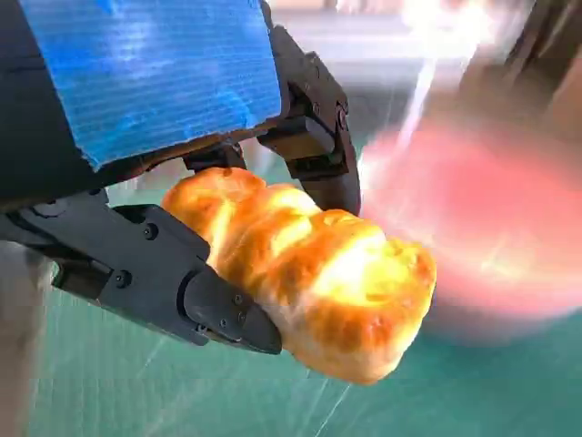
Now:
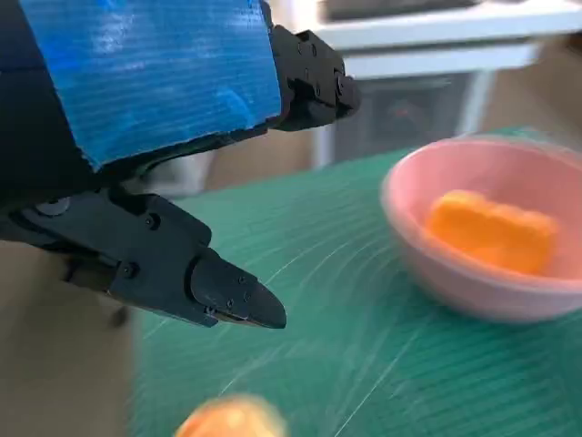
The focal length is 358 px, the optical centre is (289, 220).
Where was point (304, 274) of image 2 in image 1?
hidden
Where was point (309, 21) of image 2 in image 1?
hidden
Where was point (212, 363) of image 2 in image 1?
[143, 388]
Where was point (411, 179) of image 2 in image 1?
[372, 168]
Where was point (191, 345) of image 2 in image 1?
[117, 367]
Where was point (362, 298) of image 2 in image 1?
hidden
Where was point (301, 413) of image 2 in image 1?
out of view
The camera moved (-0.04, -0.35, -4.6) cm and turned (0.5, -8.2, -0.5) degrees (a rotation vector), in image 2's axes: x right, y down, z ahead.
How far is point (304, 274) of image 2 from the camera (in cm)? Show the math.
In image 1: hidden, so can't triangulate
Depth ≈ 37.5 cm
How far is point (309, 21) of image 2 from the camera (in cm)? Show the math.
In image 1: hidden, so can't triangulate
Depth ≈ 85.0 cm
